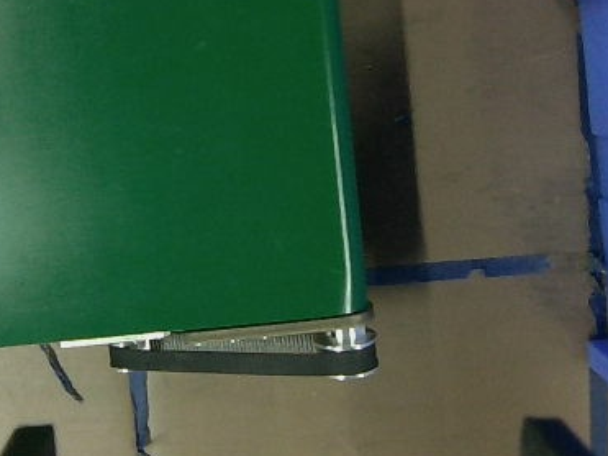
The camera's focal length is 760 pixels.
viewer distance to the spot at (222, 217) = 31.8 centimetres
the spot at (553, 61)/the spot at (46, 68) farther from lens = the spot at (553, 61)
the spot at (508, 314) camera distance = 40.7 centimetres
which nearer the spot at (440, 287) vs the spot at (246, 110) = the spot at (246, 110)
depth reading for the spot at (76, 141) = 30.9 centimetres
